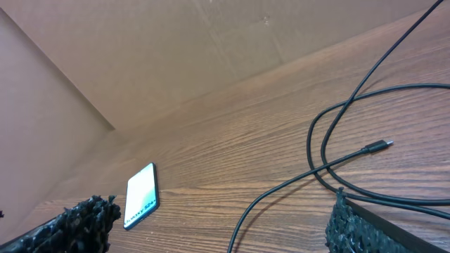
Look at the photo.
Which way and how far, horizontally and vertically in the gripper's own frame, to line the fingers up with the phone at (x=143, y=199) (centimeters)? Shift 15.5 cm to the left and 24.1 cm down.
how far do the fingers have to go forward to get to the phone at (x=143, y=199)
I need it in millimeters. About 266 mm.
